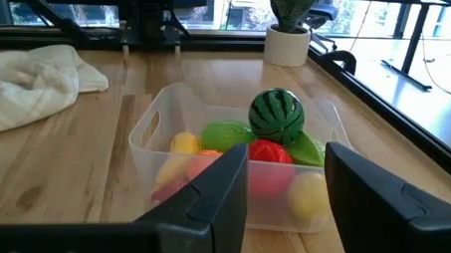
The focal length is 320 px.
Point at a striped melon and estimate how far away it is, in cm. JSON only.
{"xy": [276, 113], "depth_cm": 34.1}
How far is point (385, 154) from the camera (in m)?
0.45
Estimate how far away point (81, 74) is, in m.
0.55
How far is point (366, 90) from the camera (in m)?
0.61
